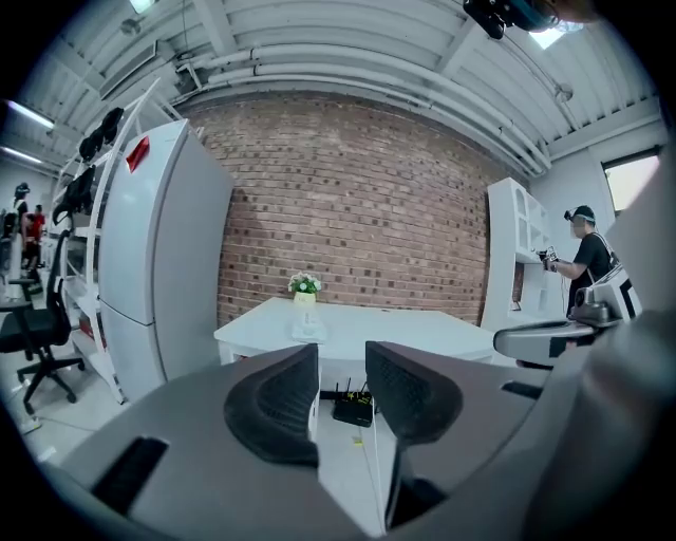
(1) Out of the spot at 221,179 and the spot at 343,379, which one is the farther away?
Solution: spot at 343,379
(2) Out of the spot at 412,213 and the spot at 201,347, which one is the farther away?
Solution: spot at 412,213
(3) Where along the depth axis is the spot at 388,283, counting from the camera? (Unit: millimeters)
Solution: 1074
